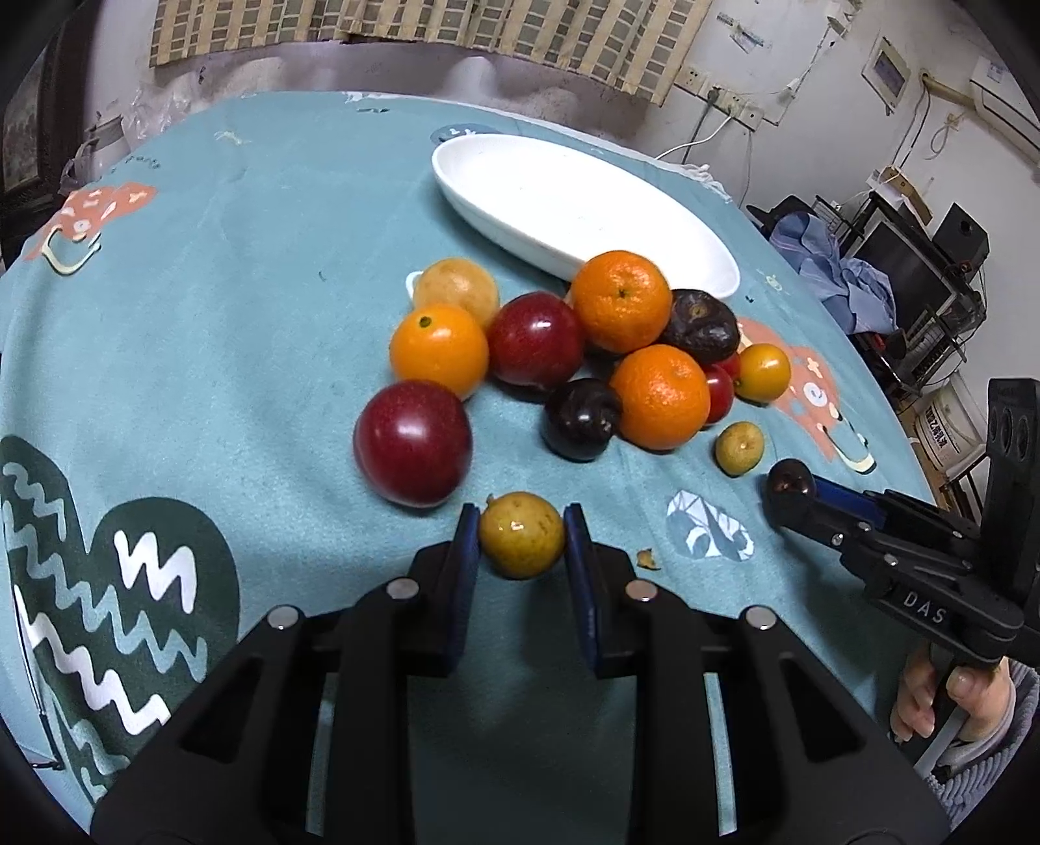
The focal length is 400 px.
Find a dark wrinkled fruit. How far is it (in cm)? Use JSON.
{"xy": [583, 409], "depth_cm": 14.6}
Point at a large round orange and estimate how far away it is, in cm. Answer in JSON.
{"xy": [662, 389], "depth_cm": 15.2}
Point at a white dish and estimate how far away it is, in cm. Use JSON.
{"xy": [558, 207], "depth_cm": 29.9}
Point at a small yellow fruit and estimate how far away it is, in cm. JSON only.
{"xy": [521, 529], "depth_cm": 10.4}
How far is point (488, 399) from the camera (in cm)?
16.1
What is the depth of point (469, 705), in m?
0.09
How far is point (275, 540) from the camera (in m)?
0.10
